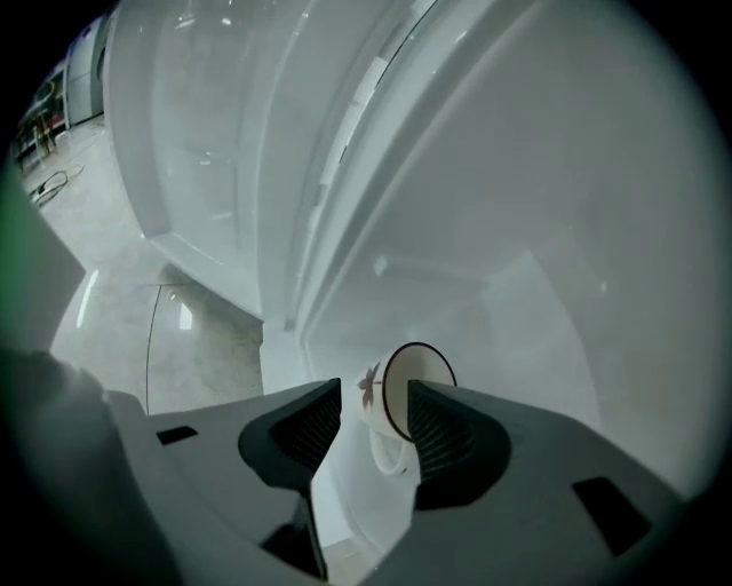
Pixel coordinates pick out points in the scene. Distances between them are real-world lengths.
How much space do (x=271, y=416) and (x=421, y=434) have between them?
0.076 m

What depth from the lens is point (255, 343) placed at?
0.218 metres

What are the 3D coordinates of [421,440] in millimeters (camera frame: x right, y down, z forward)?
(28, 80, 77)

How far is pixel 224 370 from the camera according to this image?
0.182 meters

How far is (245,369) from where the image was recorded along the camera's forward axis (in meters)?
0.195

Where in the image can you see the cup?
[413, 370]

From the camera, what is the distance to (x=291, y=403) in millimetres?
66

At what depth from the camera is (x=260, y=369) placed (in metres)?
0.202

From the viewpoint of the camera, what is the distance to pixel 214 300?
217mm

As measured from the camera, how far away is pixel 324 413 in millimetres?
78

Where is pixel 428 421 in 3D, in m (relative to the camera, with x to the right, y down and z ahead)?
(0.029, 0.063, 0.073)

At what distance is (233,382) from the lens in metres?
0.179
